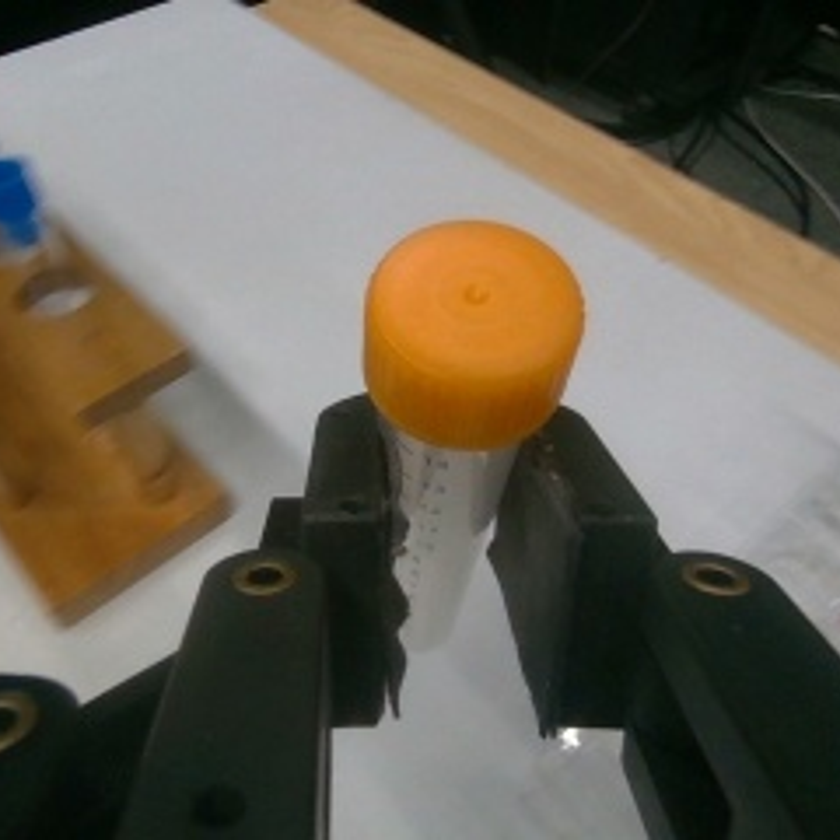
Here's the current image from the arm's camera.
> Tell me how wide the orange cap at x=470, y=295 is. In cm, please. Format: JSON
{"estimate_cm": 1.6}
